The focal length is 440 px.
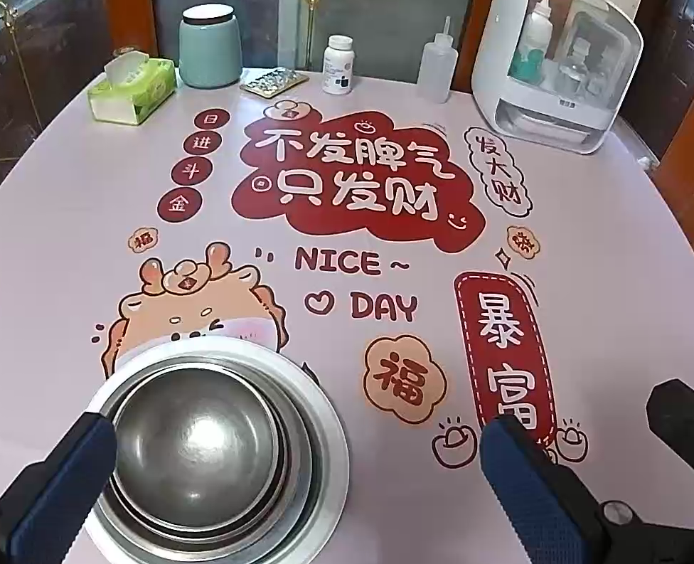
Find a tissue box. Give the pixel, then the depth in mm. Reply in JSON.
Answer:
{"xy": [132, 90], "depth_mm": 573}

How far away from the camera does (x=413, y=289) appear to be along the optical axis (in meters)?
0.470

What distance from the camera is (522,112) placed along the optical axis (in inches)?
26.19

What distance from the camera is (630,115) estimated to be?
2.719m

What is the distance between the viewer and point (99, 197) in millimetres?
496

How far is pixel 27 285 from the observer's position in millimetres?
399

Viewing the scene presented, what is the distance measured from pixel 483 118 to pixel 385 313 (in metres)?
0.496

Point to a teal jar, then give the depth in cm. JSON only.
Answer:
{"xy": [210, 46], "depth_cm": 62.9}

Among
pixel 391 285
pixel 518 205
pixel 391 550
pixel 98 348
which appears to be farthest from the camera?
pixel 518 205

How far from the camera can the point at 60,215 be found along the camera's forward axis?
0.469 meters

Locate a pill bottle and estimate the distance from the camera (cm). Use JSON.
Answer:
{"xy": [338, 64], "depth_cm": 66.9}

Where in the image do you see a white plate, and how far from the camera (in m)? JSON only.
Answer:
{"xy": [332, 451], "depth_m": 0.332}

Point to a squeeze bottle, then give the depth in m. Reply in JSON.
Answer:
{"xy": [438, 62], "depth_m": 0.684}

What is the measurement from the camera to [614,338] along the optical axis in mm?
470

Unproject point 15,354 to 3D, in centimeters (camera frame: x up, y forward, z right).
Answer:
(-7.3, 34.7, -33.3)

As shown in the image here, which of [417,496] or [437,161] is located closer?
[417,496]

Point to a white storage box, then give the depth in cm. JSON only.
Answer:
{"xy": [556, 60], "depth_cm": 61.7}

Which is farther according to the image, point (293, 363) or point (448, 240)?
point (448, 240)

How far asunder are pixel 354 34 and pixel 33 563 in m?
0.884

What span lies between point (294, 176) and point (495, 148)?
35.2cm

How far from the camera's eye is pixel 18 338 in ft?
1.177

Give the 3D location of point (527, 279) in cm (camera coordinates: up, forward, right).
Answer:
(0.4, 50.5, 22.3)

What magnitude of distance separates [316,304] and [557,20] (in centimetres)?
61.1
